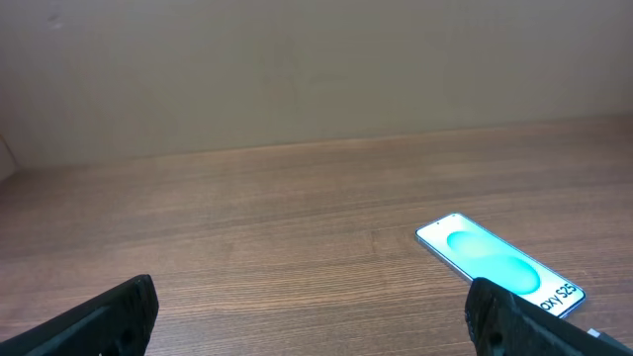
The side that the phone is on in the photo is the right.
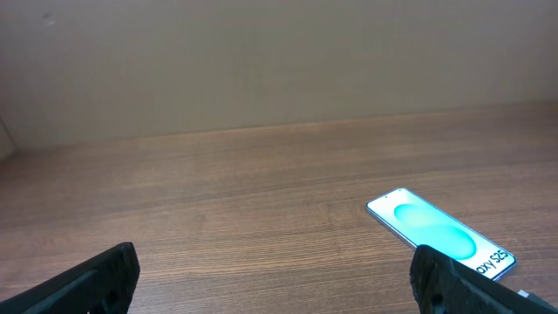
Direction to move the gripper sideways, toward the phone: right.
